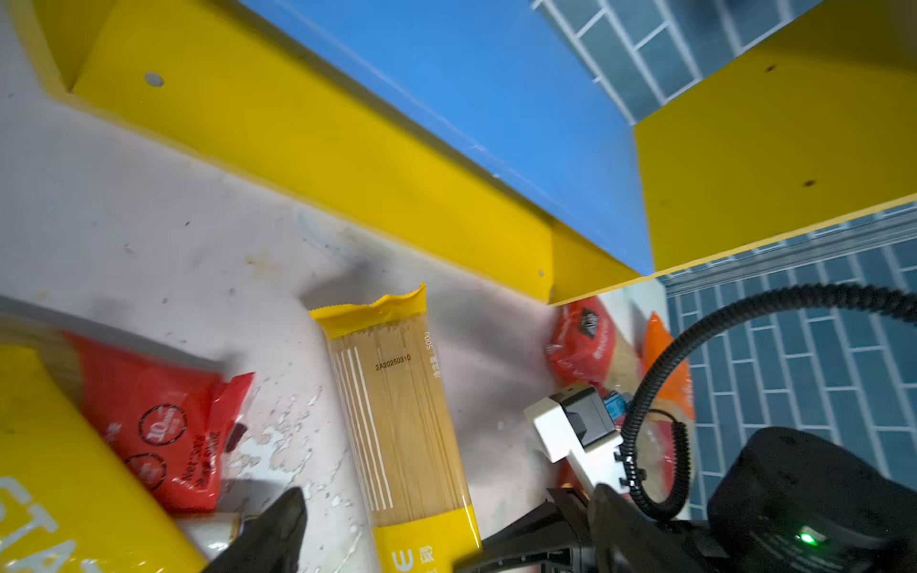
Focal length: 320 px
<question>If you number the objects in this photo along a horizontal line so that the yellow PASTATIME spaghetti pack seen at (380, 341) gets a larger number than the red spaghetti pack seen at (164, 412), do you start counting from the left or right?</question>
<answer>left</answer>
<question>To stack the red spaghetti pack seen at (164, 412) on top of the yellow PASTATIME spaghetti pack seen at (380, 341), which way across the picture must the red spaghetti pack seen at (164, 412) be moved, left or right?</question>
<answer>right</answer>
